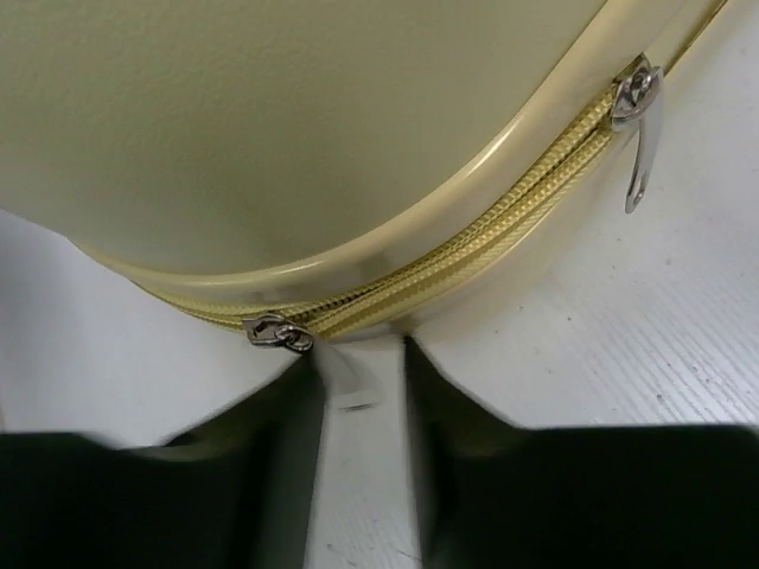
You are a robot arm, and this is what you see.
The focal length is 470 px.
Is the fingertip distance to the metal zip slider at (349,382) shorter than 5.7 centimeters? No.
